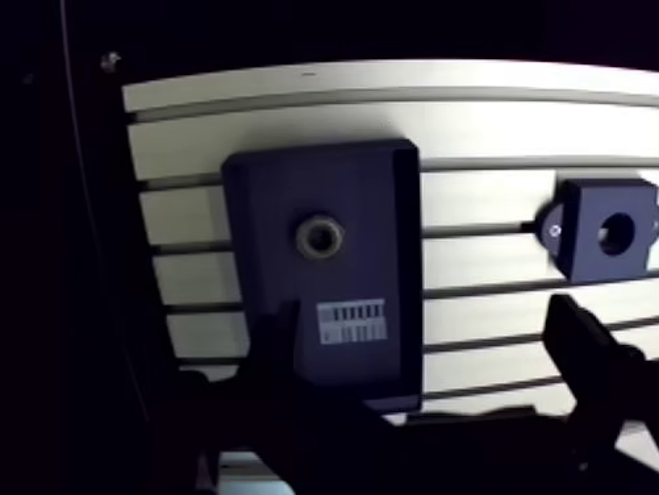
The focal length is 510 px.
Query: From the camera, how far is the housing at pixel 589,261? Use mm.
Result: 345 millimeters
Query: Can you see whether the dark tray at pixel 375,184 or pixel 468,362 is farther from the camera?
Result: Pixel 468,362
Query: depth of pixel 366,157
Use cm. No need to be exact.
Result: 33 centimeters
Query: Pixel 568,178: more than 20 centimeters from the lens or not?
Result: Yes
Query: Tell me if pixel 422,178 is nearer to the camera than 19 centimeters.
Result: No
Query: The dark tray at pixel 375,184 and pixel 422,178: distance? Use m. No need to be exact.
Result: 0.03 meters
